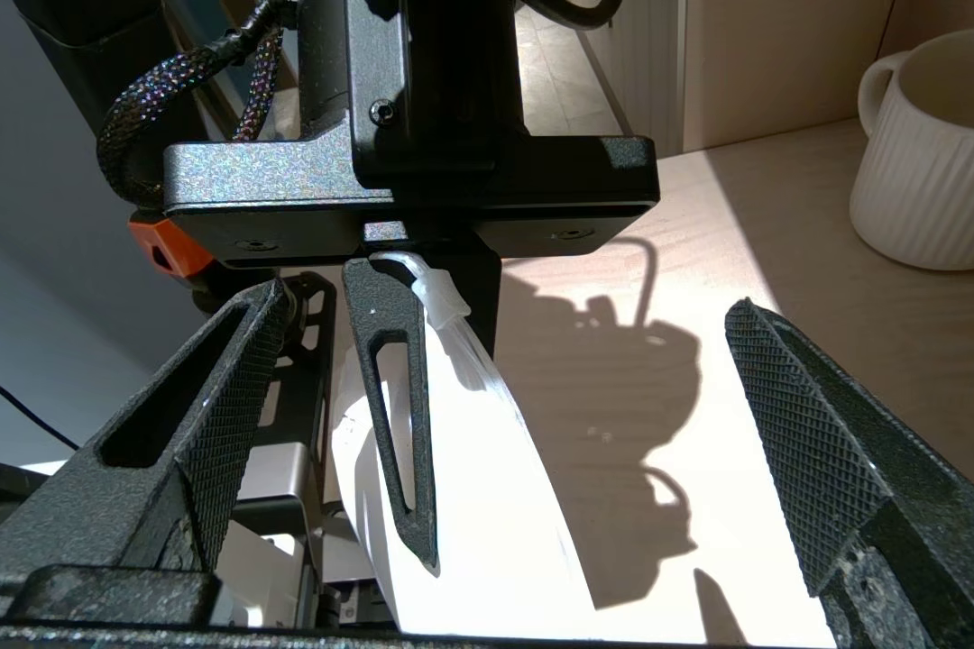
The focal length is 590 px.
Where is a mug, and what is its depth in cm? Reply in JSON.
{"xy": [944, 143], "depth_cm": 28.1}
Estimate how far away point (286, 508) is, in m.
0.519
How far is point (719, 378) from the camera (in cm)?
32.5
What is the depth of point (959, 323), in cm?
30.8
